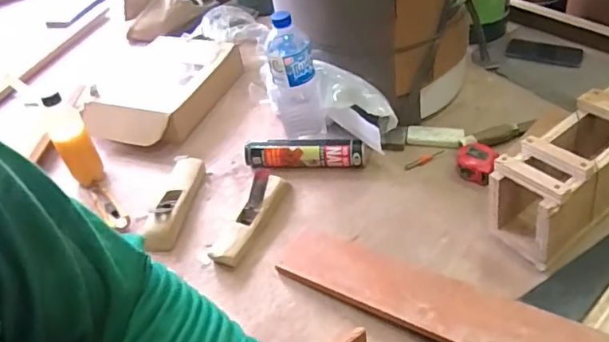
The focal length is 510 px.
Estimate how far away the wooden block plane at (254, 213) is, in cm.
79.7
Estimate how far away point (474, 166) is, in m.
0.839
